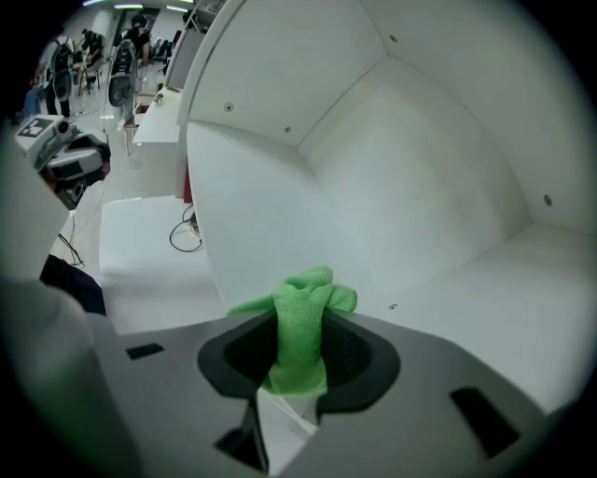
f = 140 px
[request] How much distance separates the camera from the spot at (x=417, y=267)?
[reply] 201 millimeters
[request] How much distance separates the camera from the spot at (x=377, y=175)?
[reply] 219 millimeters
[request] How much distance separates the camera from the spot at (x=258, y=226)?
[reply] 157 millimeters
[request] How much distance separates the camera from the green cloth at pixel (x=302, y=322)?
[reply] 91 millimeters
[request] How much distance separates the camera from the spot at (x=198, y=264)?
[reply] 469 millimeters
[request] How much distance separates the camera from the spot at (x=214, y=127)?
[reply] 167 millimeters
